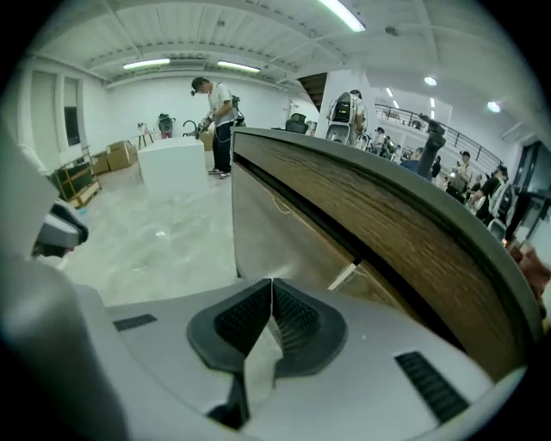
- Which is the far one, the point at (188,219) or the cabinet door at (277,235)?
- the point at (188,219)
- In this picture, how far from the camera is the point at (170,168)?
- Close to 118.2cm.
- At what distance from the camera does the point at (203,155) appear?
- Roughly 132.3cm.
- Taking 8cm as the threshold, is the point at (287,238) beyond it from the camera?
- Yes.
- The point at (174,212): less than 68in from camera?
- Yes.
